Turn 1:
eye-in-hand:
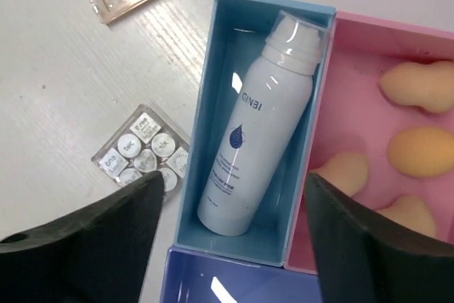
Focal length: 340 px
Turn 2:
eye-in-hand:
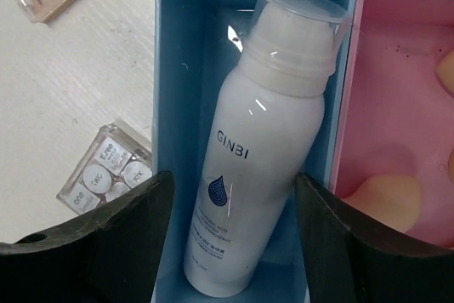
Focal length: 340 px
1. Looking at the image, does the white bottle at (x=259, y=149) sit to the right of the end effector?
yes
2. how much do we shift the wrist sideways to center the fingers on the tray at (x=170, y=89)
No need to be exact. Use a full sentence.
Lining my fingers up with the tray at (x=170, y=89) takes a sideways move of 3 cm left.
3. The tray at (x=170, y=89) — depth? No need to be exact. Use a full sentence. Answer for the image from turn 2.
Measured from the camera, the tray at (x=170, y=89) is 15 cm away.
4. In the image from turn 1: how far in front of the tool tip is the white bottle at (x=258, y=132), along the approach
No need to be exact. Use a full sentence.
The axial distance from the jaws to the white bottle at (x=258, y=132) is 6 cm.
